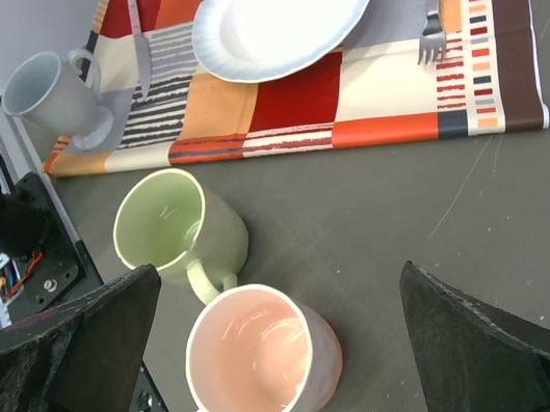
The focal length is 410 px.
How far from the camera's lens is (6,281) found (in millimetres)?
493

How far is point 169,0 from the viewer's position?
0.581 meters

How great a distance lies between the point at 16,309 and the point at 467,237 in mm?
479

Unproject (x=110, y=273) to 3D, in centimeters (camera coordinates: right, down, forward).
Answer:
(-17.5, 7.2, 43.8)

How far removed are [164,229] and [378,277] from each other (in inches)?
7.72

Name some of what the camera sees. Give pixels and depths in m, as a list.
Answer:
- pink mug [259, 365]: 0.322 m

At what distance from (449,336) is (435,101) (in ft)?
0.992

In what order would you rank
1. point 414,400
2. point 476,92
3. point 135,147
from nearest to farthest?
point 414,400 → point 476,92 → point 135,147

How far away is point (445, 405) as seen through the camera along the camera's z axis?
10.7cm

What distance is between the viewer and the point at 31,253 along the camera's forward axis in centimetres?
47.4

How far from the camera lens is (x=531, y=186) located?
11.96 inches

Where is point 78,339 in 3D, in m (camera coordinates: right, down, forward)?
(-0.045, 0.031, 0.093)

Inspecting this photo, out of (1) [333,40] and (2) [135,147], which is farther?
(2) [135,147]

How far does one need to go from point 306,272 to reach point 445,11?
28.9cm

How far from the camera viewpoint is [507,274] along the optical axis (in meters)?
0.287

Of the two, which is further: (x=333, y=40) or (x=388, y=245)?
(x=333, y=40)

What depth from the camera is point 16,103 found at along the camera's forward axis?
477mm

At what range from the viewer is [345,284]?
332mm
